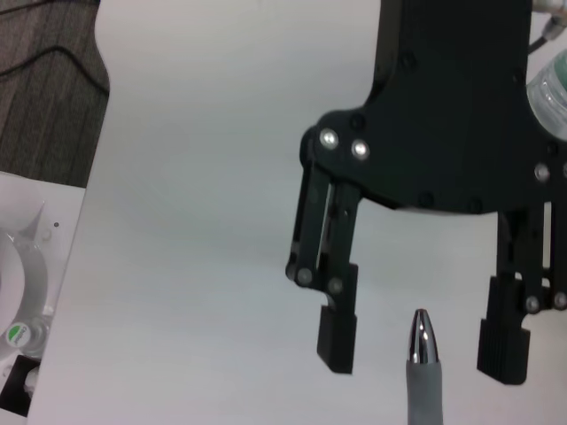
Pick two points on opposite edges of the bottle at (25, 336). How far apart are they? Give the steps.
Real size ≈ 4.6 cm
Endpoints: (22, 353), (30, 319)
Size in pixels = sqrt((30 - 22)^2 + (353 - 319)^2) = 35 px
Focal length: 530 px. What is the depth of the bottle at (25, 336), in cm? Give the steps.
Distance from the camera = focal length * real size / size in pixels = 530 * 4.6 / 35 = 69.7 cm
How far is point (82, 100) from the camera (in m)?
1.263
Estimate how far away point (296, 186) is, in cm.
39.7
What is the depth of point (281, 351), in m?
0.369
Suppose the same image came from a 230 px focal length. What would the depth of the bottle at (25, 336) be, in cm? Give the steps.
Distance from the camera = focal length * real size / size in pixels = 230 * 4.6 / 35 = 30.2 cm
